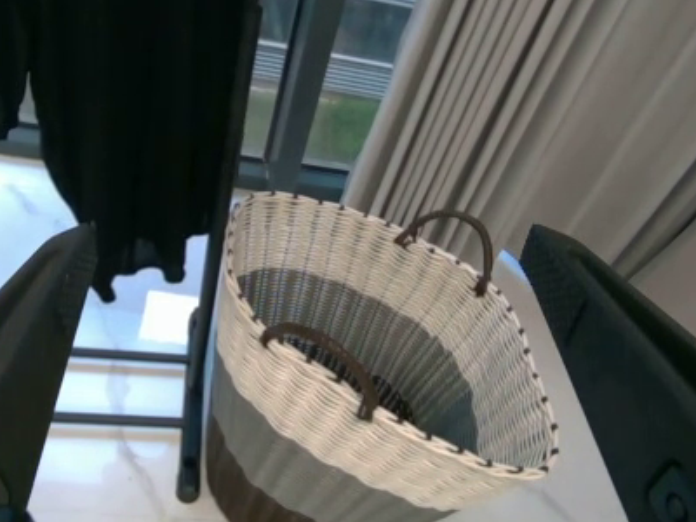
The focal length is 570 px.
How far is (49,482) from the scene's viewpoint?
2.769ft

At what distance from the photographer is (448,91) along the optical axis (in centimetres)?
120.8

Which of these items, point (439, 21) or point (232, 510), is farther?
point (439, 21)

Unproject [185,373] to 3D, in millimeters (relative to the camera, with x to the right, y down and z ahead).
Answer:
(-322, 223, 1077)

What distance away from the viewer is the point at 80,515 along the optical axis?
828mm

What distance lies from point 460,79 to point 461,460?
83.4cm

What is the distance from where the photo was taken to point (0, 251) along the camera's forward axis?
1.122m

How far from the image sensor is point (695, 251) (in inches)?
62.95

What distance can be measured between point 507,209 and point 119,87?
3.573 feet

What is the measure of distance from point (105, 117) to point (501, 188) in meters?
1.053

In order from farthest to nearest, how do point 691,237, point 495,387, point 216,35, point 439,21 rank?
1. point 691,237
2. point 439,21
3. point 495,387
4. point 216,35

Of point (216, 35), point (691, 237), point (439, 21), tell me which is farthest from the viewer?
point (691, 237)

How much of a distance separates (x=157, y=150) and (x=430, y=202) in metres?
0.858

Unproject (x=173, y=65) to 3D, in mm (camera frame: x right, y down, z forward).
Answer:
(-186, -208, 574)

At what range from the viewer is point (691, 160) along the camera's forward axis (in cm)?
146.5

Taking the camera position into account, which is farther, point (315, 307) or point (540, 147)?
point (540, 147)

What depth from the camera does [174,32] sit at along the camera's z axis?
1.831ft

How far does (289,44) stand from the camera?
1365 mm

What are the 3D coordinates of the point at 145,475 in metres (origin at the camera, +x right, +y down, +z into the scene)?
(-0.341, 0.364, 0.907)

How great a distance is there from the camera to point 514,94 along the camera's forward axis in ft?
4.039

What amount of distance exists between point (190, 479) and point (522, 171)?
0.992 m

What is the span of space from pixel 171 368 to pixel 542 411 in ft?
2.195

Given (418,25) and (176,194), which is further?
(418,25)
